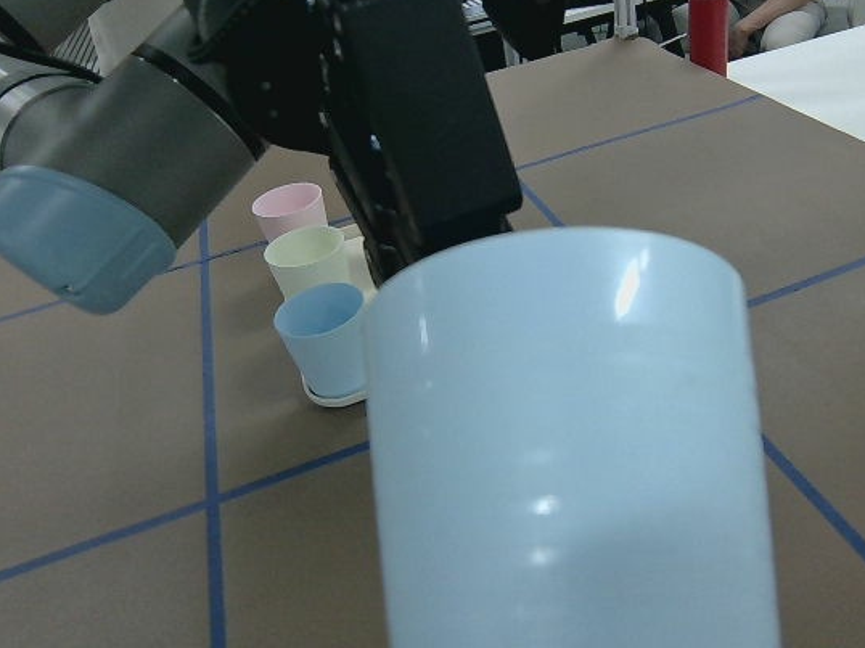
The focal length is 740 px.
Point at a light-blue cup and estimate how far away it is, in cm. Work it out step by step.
Location: (315, 322)
Edges: (317, 285), (320, 402)
Size in the image = sqrt((320 - 317)**2 + (402 - 285)**2) = 117 px
Actual size ~ 10.3 cm
Depth = focal length * actual size / size in the image = 740 * 10.3 / 117 = 65.1 cm
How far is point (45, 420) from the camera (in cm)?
69.3
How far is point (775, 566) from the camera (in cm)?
46.8
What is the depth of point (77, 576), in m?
0.54
